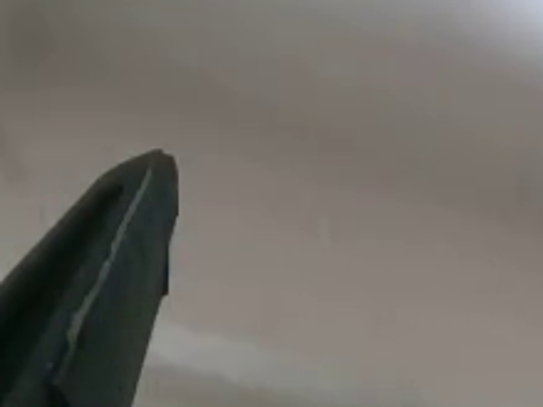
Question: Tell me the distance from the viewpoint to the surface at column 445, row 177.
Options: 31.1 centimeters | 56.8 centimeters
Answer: 31.1 centimeters

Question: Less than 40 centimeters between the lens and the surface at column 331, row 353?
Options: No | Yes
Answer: Yes

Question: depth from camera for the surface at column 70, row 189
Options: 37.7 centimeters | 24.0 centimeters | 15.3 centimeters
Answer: 24.0 centimeters

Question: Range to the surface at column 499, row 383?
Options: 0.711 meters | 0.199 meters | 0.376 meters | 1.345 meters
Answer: 0.199 meters

